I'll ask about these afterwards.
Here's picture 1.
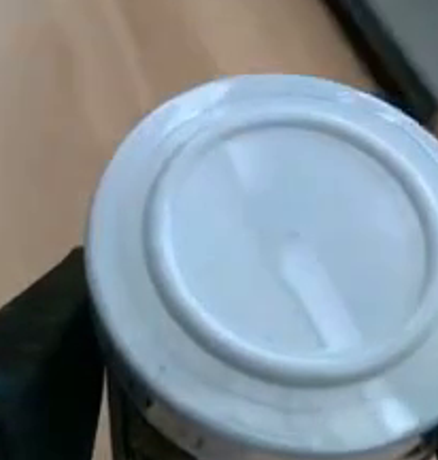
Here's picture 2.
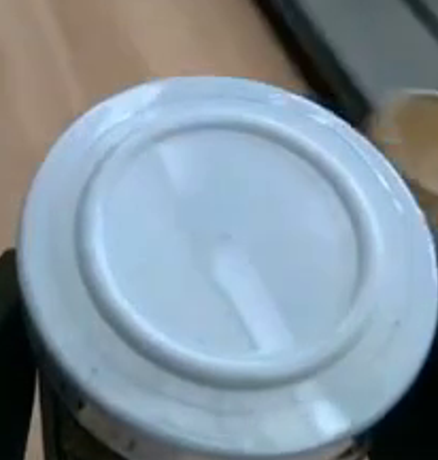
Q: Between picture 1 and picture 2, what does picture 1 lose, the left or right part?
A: Right.
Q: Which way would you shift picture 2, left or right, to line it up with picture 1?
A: Right.
